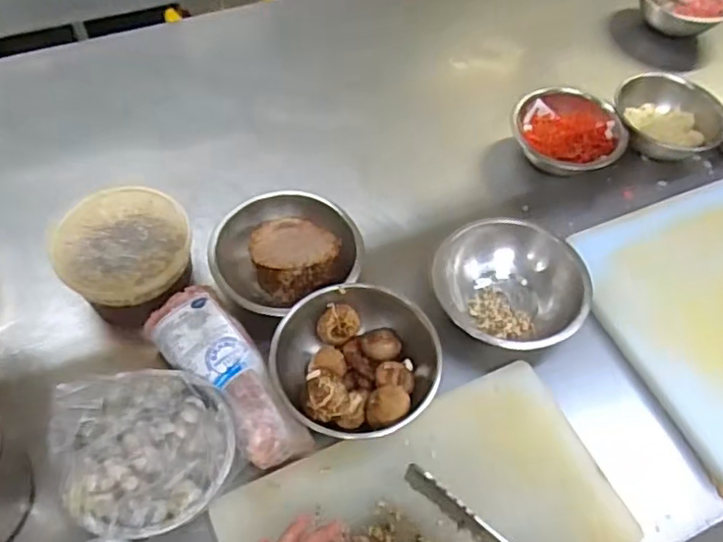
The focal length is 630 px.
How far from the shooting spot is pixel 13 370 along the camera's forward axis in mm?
688

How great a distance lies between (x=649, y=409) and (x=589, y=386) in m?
0.067

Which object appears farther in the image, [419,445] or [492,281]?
[492,281]

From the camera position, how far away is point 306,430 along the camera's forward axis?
629 millimetres

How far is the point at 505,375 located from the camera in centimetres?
69.4

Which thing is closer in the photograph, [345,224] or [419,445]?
[419,445]

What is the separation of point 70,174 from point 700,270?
32.32 inches

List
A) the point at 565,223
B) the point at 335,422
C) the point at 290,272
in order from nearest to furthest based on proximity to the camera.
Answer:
the point at 335,422 < the point at 290,272 < the point at 565,223

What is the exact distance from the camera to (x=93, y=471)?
0.549 meters

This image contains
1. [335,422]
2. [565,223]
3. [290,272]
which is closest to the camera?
[335,422]

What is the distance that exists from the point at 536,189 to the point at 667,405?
32.8 cm

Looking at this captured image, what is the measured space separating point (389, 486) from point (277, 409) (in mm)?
132

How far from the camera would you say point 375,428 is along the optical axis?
62.5cm

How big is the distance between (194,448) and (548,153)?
1.940ft

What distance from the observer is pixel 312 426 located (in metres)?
0.624

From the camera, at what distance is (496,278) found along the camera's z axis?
769 mm

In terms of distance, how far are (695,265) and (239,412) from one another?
21.61 inches

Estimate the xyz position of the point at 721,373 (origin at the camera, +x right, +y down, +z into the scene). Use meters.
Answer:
(0.400, 0.114, 0.701)

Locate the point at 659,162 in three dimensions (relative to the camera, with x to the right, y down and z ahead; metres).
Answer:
(0.447, -0.163, 0.946)

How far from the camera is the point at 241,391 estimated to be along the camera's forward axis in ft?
2.044

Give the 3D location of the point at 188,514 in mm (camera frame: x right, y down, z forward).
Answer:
(-154, 217, 560)

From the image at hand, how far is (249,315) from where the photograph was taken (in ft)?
2.339
